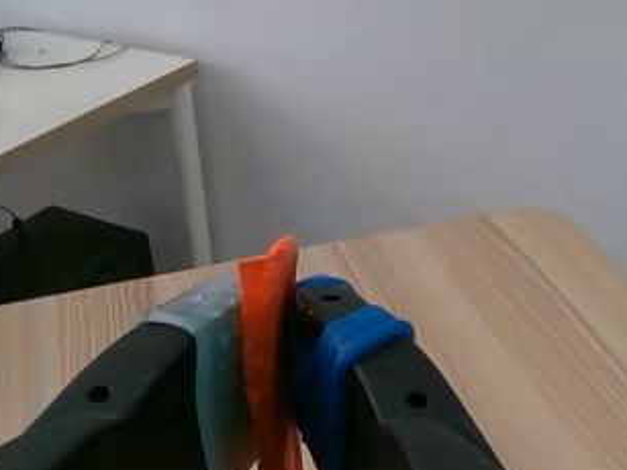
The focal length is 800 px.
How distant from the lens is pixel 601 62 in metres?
0.883

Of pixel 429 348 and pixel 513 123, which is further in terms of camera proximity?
pixel 513 123

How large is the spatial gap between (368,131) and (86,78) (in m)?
0.405

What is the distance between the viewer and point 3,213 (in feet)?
5.159

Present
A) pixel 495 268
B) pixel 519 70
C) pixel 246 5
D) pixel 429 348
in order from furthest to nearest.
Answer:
1. pixel 246 5
2. pixel 519 70
3. pixel 495 268
4. pixel 429 348

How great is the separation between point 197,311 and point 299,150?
1085 millimetres

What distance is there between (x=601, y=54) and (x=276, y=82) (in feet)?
1.498

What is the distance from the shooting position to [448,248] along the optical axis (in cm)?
73.4

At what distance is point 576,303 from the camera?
654 millimetres

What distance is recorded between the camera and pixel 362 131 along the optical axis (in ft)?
3.636

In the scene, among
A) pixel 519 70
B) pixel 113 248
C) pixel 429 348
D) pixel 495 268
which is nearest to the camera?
pixel 429 348

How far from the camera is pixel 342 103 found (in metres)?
1.104

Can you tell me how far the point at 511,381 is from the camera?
579 millimetres

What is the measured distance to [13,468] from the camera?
74 mm

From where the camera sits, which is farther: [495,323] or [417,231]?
[417,231]

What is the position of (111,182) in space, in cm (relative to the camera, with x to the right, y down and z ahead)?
(-34.4, -8.7, 139.5)

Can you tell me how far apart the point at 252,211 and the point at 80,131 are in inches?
13.06

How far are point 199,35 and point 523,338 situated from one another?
0.753 m

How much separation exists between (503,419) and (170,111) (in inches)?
32.24

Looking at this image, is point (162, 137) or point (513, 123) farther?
point (162, 137)

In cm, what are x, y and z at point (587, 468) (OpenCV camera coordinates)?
(17.9, 15.3, 50.6)

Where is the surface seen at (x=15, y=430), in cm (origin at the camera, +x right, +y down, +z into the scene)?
(-20.7, 13.6, 55.9)

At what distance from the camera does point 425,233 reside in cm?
75.5
